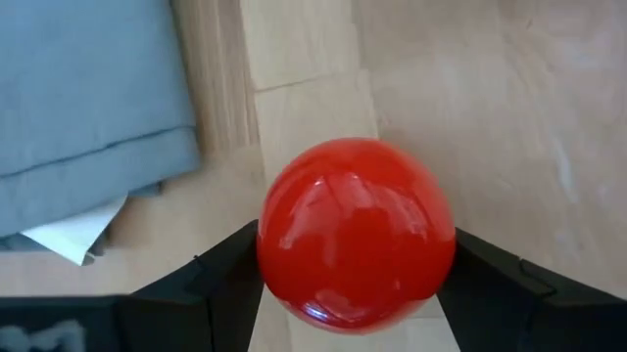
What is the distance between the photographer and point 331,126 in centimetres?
12.9

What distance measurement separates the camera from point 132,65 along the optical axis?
13.7 centimetres

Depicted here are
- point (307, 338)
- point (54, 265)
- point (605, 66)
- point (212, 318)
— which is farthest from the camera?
point (54, 265)

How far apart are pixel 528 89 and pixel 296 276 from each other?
0.102 metres

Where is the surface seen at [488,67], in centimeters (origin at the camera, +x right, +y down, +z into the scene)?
(6.3, -3.9, 11.4)

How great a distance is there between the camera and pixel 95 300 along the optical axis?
3.5 centimetres

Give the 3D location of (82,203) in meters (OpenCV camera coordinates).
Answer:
(-0.104, 0.012, 0.141)

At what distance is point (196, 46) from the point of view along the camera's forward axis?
0.141 m

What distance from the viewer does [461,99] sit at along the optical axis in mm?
116

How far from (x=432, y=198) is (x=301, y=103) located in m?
0.073

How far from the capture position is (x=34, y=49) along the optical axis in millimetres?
151

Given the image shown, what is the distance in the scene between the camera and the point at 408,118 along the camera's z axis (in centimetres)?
12.1

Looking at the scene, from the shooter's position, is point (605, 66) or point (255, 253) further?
point (605, 66)

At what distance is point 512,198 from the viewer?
0.372ft

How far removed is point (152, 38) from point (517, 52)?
0.144 metres

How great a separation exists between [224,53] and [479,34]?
0.334ft

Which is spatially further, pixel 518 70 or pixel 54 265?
pixel 54 265

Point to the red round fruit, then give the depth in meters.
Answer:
[355,235], 0.075 meters
